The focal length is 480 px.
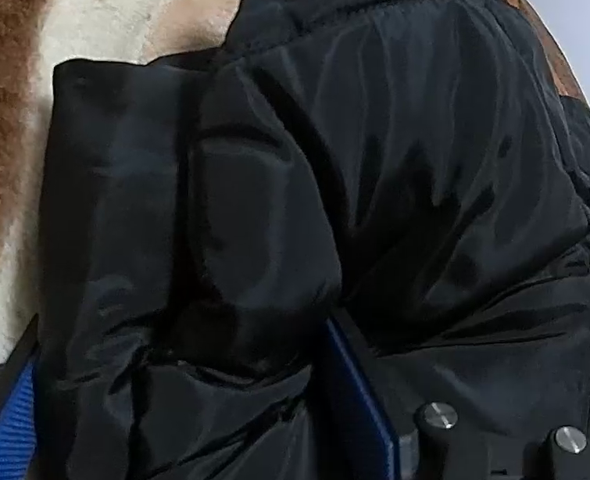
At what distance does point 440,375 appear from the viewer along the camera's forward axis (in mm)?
117

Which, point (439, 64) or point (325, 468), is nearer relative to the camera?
point (325, 468)

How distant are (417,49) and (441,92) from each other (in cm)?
1.3

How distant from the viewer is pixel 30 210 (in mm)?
103

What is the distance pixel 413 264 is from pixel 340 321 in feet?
0.08

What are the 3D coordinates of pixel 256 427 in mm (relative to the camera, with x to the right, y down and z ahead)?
(-7, 40, 99)

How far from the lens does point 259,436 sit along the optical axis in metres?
0.10

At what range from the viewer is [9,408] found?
0.239 ft

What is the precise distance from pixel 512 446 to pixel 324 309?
52mm

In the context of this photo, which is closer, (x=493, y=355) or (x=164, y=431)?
(x=164, y=431)

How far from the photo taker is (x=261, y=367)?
0.337ft

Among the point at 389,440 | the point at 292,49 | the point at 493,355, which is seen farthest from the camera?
the point at 493,355

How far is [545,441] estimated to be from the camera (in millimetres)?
78

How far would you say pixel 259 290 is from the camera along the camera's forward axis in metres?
0.10

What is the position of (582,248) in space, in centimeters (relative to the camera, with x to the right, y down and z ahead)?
(9.5, 0.5, 13.7)

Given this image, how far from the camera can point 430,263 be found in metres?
0.12

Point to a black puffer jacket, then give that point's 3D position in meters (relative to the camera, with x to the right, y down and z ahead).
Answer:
[387,144], at (0.023, -0.022, 0.111)

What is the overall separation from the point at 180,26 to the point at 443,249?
0.12 metres
